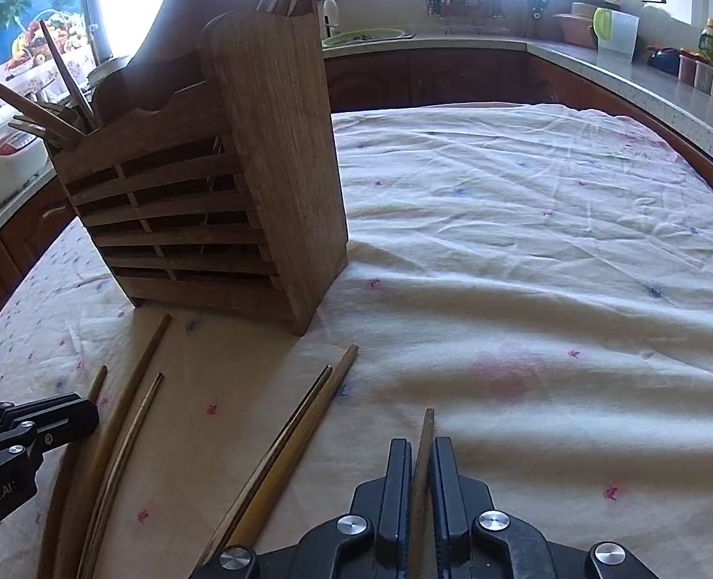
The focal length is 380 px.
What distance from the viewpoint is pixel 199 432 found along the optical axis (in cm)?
14.2

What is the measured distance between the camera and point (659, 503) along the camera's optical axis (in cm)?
8.2

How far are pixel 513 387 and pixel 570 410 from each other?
0.96 inches

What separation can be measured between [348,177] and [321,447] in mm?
221

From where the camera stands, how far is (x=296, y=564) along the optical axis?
5.6 centimetres

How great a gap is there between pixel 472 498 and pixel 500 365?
7.2 centimetres

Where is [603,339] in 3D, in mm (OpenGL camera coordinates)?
(105, -18, -137)

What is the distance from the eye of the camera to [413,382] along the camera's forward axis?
14.2 centimetres

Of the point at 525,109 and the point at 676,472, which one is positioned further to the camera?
the point at 525,109

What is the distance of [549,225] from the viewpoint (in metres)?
0.206

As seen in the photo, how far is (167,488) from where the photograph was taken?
0.124 metres

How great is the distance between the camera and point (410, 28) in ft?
4.246

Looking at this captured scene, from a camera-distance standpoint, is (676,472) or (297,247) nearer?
(676,472)

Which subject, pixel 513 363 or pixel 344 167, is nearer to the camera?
pixel 513 363

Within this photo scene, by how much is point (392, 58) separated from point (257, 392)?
45.79 inches

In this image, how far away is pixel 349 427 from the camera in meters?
0.133

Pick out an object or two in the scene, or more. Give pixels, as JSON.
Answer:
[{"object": "darker chopstick", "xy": [426, 429]}]

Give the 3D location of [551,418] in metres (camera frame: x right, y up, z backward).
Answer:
(0.070, -0.045, -0.117)
